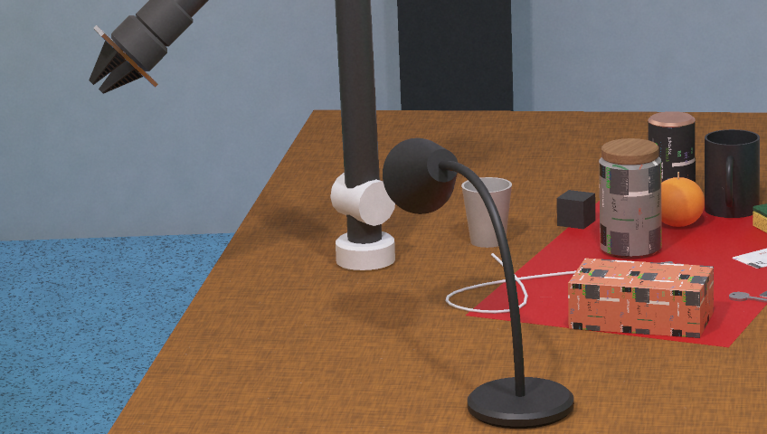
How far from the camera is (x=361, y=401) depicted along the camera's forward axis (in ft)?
10.227

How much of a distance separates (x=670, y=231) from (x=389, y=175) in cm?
55.8

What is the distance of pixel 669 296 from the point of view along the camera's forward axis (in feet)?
10.707

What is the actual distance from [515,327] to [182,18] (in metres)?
0.576

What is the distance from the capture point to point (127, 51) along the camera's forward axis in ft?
10.629

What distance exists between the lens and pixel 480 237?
3621mm

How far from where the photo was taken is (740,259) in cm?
353.5

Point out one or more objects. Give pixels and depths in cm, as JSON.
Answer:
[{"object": "key", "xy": [744, 297], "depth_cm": 339.2}]

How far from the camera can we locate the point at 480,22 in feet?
18.396

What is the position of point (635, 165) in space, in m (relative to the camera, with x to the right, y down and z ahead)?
(0.331, -0.068, 3.516)

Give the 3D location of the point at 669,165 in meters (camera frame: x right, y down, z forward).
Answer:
(0.400, -0.071, 3.740)

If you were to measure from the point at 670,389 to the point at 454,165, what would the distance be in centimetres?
36.5

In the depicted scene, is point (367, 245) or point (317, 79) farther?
point (317, 79)

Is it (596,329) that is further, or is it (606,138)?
(606,138)

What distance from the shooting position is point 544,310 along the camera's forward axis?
133.18 inches

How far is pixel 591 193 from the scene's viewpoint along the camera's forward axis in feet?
12.150

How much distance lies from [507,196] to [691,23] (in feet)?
7.865

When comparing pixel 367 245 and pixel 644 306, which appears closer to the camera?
pixel 644 306
